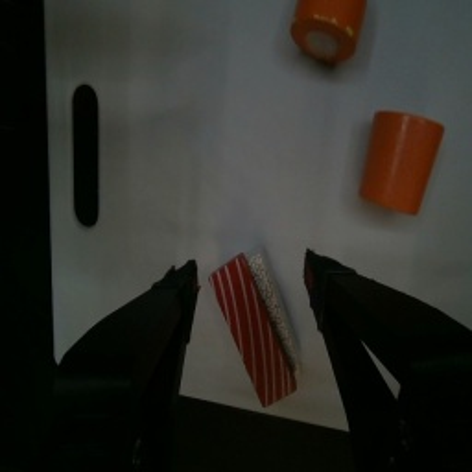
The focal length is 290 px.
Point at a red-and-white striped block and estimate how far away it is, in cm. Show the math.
Pixel: (244, 312)
Edges: (234, 337), (270, 322)
Apparent size = √((270 − 234)² + (337 − 322)²) = 39 px
Actual size ≈ 2.7 cm
Distance = focal length × actual size / apparent size = 290 × 2.7 / 39 = 20.1 cm
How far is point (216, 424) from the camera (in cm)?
24.0
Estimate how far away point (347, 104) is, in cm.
19.0
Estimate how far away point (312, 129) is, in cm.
19.6
